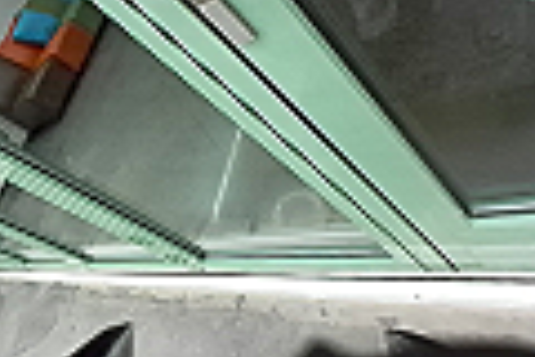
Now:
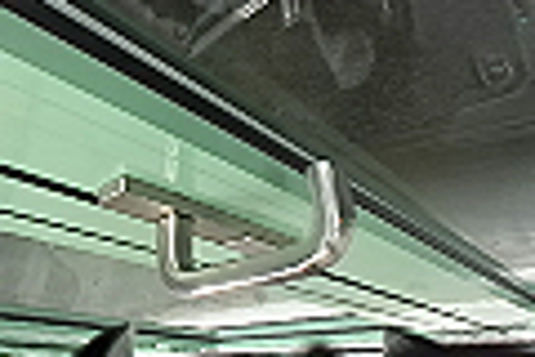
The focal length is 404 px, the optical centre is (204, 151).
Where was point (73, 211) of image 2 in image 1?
out of view
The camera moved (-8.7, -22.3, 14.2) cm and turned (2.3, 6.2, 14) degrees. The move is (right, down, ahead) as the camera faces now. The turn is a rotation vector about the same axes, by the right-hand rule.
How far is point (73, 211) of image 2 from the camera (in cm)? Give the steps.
In image 1: out of view, so can't triangulate
Depth ≈ 35.5 cm
